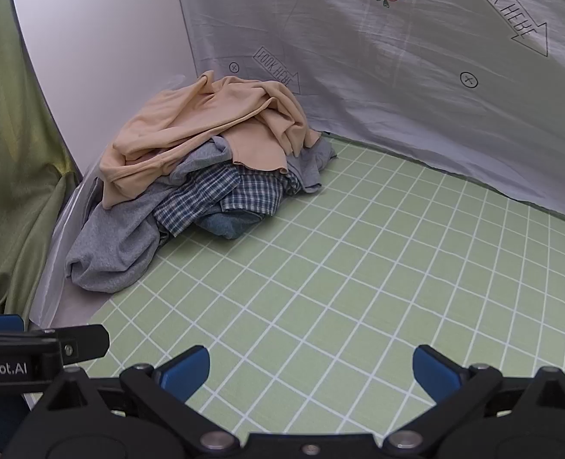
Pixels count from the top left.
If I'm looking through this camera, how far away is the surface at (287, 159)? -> 0.474m
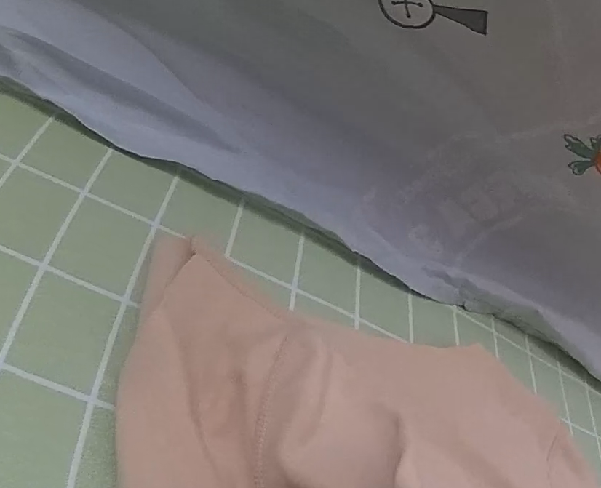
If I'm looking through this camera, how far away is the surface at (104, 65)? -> 0.270m
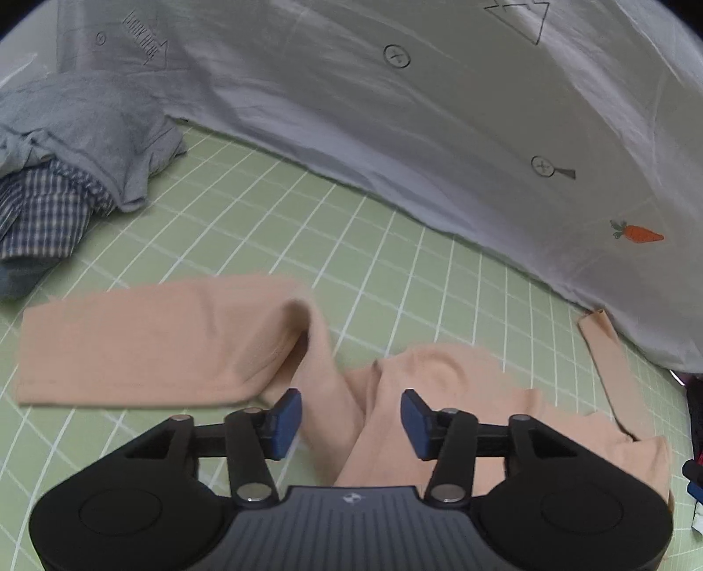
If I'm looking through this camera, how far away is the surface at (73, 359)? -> 0.181m
